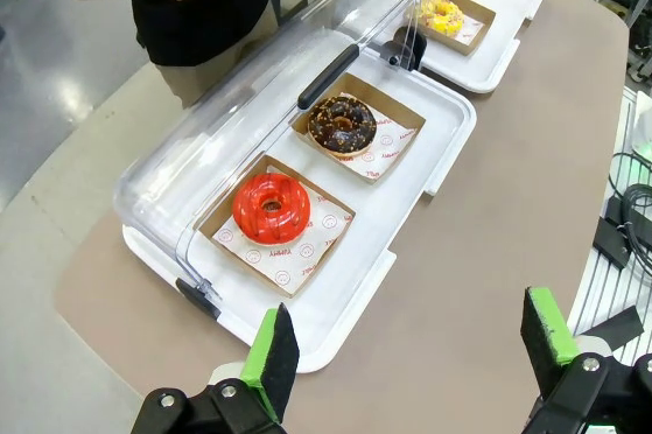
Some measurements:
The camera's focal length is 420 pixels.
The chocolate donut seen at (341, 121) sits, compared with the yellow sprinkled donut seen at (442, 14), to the left in the photo.
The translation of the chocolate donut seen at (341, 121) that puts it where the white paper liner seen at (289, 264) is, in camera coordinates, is 0.06m left, 0.18m down and 0.08m back.
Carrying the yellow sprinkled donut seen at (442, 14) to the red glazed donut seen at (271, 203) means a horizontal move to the left in the frame.
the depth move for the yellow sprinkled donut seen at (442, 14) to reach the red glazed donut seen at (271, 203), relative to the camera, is closer
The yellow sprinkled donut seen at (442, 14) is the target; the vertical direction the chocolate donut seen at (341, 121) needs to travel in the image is up.
